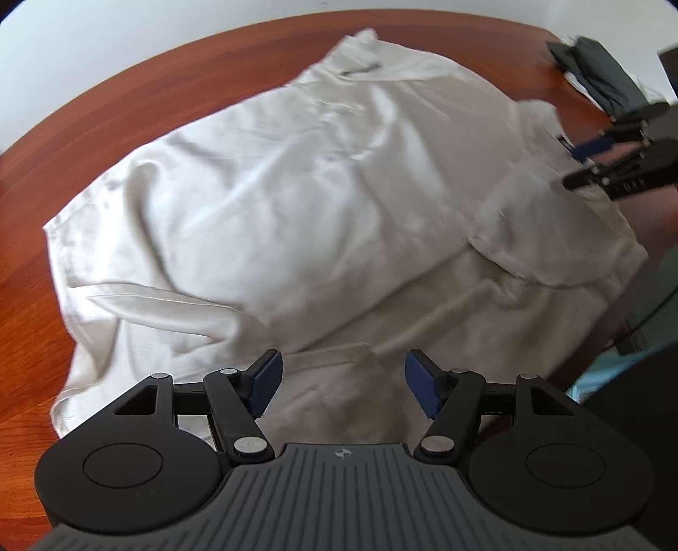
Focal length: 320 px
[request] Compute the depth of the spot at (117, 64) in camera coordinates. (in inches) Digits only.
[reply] 13
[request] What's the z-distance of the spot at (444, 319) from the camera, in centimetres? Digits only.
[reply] 23
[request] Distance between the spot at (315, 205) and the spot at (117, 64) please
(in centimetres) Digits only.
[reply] 49
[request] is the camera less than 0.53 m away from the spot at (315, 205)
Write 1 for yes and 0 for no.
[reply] 1
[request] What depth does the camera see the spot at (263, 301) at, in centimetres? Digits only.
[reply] 22
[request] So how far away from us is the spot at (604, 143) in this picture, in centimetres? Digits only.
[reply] 25
